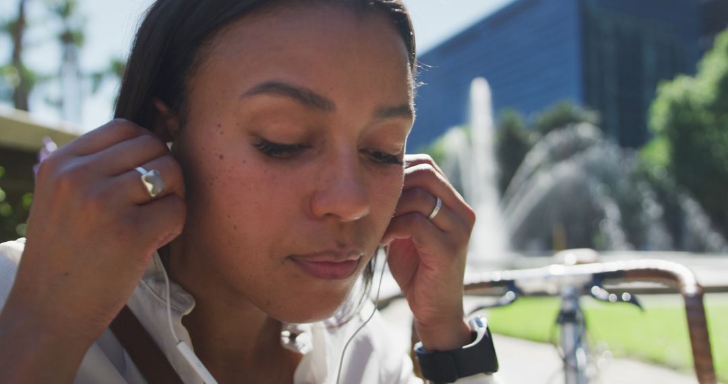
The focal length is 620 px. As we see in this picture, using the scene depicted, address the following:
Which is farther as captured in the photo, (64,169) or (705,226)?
(705,226)

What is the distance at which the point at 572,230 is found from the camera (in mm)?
40312

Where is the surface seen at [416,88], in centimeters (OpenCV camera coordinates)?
(14, -28, 164)

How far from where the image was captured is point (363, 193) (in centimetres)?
125

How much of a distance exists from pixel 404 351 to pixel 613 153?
4341cm

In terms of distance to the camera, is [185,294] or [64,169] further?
[185,294]

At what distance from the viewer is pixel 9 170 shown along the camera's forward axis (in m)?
5.37

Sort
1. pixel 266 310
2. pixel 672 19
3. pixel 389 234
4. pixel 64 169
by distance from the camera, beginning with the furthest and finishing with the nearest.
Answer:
pixel 672 19 > pixel 389 234 > pixel 266 310 > pixel 64 169

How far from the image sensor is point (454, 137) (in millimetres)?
53812

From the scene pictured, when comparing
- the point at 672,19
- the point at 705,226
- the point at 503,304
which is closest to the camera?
the point at 503,304

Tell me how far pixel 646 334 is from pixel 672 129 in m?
31.3

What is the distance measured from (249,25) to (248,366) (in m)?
0.89

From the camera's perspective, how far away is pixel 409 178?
179cm

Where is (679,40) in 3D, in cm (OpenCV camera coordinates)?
(3441, -1653, 6719)

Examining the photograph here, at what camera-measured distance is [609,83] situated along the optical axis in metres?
62.4

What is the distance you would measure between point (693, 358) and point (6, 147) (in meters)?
5.20

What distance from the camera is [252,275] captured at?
1264mm

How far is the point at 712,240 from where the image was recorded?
121ft

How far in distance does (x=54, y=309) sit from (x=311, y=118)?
57cm

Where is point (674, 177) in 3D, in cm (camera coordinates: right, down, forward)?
(1783, -83, 3534)

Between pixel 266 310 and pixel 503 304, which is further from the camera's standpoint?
pixel 503 304

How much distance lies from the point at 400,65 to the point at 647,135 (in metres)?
69.3

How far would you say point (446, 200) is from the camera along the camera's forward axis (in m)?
1.81
